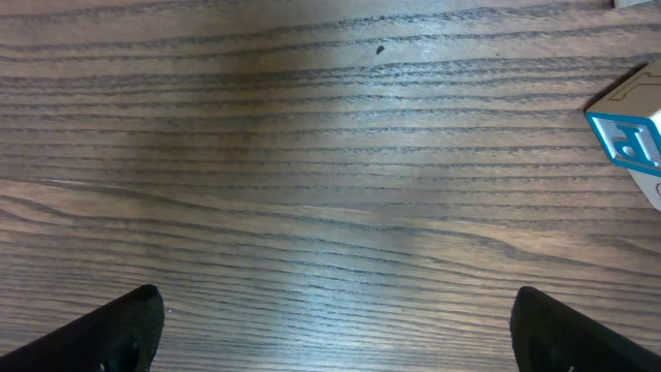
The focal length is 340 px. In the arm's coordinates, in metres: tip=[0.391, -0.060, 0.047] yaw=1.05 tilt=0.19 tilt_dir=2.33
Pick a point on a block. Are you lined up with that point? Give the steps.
Block: pixel (623, 117)
Going straight down, the gripper lands at: (322, 230)
Gap right in the image ≈ 0.108 m
Gap up in the image ≈ 0.051 m
Image right, in the arm's axes = (cos(yaw), sin(yaw)) = (cos(1.05), sin(1.05)) = (0.498, 0.867)
Image up, in the arm's axes = (-sin(yaw), cos(yaw)) = (-0.867, 0.498)
Move = gap right × image right + gap up × image up = 0.108 × (0.498, 0.867) + 0.051 × (-0.867, 0.498) = (0.010, 0.119) m
Target = tip + move = (0.391, -0.060) + (0.010, 0.119) = (0.401, 0.059) m
Length of the move = √(0.010² + 0.119²) = 0.119 m
Lined up (within 0.02 m)? 0.119 ≥ 0.02, so no
